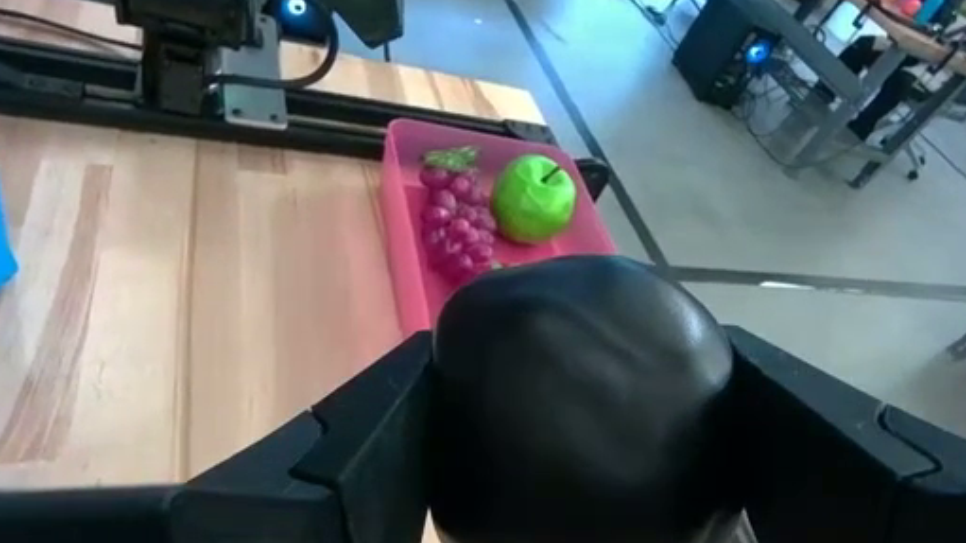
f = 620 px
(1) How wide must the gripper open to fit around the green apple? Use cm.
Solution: 7.6 centimeters
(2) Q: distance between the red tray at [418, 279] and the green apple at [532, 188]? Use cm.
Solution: 16.7 centimeters
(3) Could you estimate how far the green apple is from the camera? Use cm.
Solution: 55.6 centimeters
